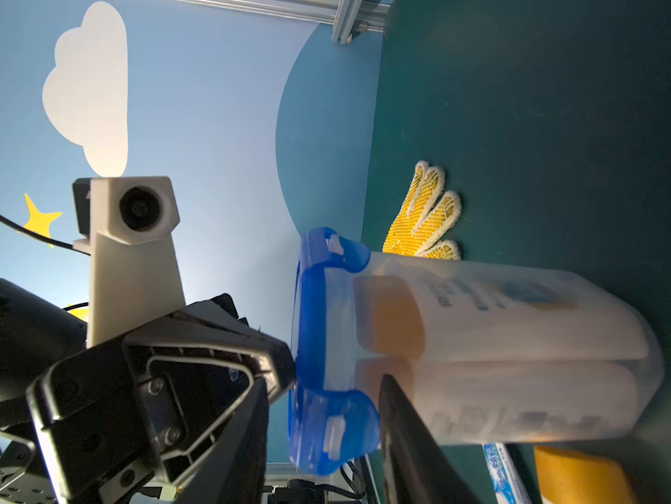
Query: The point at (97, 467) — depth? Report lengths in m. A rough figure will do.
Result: 0.11m.
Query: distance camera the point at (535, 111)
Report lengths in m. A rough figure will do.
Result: 0.19m.
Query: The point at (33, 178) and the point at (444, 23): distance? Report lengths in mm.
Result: 766mm.
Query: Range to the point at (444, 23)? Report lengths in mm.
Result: 303mm.
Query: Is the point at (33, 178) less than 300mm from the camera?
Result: No.
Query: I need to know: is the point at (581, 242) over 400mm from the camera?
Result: No.
